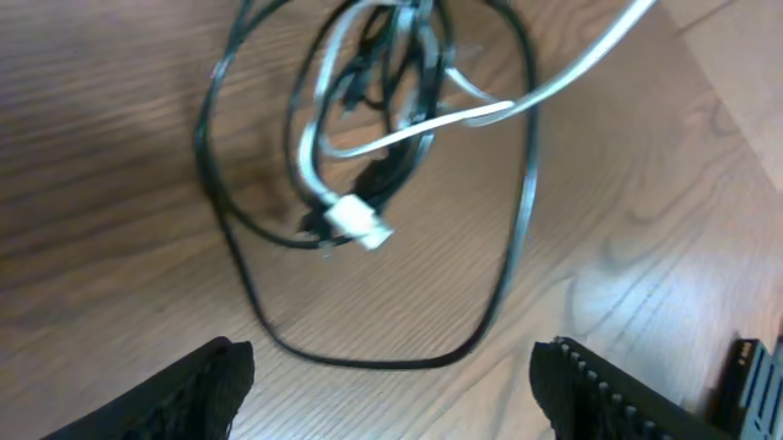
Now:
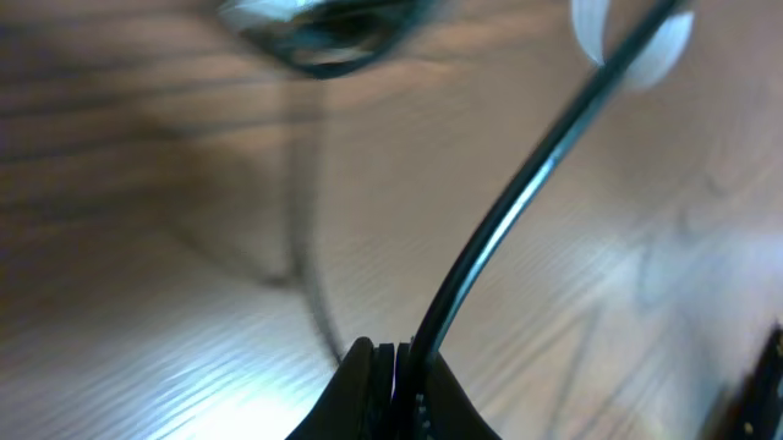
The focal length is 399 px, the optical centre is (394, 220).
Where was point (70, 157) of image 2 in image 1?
[45, 282]
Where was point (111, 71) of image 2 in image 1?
[76, 216]
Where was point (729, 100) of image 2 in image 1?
[639, 139]
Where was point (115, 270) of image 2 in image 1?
[79, 361]
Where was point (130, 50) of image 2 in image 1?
[89, 200]
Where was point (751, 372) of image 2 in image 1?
[714, 386]
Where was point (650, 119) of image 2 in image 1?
[555, 170]
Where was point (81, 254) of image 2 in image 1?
[53, 352]
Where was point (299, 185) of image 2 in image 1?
[224, 276]
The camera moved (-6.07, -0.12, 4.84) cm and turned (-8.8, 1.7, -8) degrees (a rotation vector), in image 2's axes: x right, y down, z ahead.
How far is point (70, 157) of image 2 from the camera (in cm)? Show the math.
In image 1: (45, 282)
Lens distortion: small
With the camera's turn undone = (45, 282) rotated by (8.8, -1.7, 8) degrees = (23, 170)
Shift in x = 23 - 70 = -47 px
Pixels from centre = 23 - 394 = -371 px
Depth = (focal length * move right - pixels from centre * move ahead) / shift = (399 * (-6.07) - (-371) * 4.84) / (-47) = (-2421.93 - (-1795.64)) / (-47) = -626.29 / (-47) = 13.3 cm
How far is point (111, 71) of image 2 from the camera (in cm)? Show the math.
In image 1: (76, 216)
Lens distortion: small
With the camera's turn undone = (76, 216) rotated by (8.8, -1.7, 8) degrees = (57, 106)
Shift in x = 57 - 111 = -54 px
Pixels from centre = 57 - 394 = -337 px
Depth = (focal length * move right - pixels from centre * move ahead) / shift = (399 * (-6.07) - (-337) * 4.84) / (-54) = (-2421.93 - (-1631.08)) / (-54) = -790.85 / (-54) = 14.6 cm
